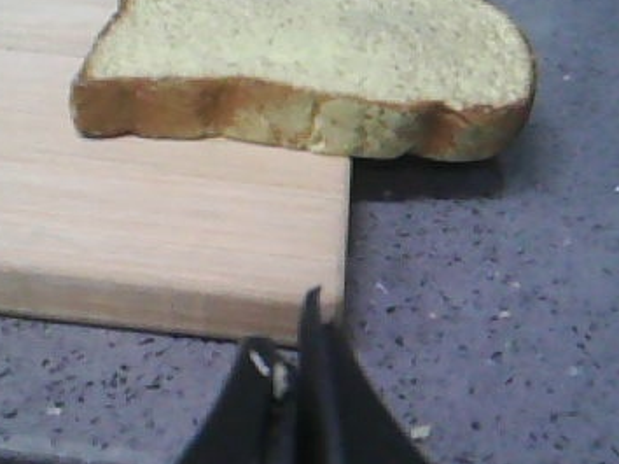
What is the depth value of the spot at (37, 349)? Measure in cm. Looks like 20.1 cm.
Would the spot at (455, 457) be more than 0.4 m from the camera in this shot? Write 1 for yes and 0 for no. 0
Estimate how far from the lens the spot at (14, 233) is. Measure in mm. That's 211 mm.
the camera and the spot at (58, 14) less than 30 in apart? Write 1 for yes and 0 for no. 1
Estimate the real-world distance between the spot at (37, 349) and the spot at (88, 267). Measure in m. About 0.022 m, straight-line.
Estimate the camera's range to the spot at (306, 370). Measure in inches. I'd estimate 4.0 in.
